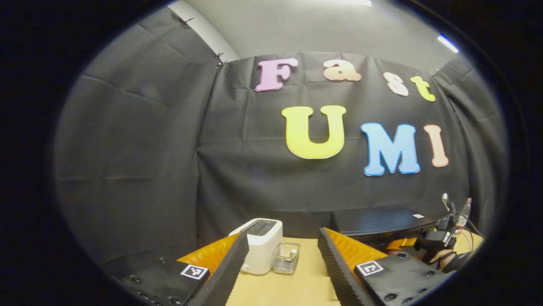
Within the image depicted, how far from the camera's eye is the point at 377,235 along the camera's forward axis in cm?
28.4

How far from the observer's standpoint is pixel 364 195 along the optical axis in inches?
24.93

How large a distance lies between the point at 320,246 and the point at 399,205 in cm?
79.8

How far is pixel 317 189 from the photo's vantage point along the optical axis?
0.699 metres

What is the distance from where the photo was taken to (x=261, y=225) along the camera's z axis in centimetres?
48.7

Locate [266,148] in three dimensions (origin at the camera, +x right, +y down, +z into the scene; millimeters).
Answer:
(-25, -25, 802)

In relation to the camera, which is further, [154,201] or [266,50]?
[266,50]

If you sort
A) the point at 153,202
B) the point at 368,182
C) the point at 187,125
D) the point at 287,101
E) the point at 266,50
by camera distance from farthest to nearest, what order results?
the point at 266,50
the point at 287,101
the point at 187,125
the point at 368,182
the point at 153,202

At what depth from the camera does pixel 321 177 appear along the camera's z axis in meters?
0.709

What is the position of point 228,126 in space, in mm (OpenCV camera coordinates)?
(-255, -181, 872)

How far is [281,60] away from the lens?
39.46 inches

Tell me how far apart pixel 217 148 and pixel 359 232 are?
2.617 ft

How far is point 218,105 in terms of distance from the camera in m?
0.927

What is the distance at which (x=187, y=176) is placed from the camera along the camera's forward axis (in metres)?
0.704

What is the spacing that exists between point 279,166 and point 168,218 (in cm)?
63.2

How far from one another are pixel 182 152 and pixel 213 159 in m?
0.183

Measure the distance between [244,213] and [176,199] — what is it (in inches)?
14.65

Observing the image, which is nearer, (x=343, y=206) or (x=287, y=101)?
(x=343, y=206)

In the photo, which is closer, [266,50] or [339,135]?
[339,135]

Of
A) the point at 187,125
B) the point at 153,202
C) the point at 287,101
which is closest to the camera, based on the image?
the point at 153,202

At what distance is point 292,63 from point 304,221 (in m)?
1.189

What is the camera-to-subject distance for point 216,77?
1028 mm

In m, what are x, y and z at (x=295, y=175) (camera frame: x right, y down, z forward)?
(0.120, 0.124, 0.740)
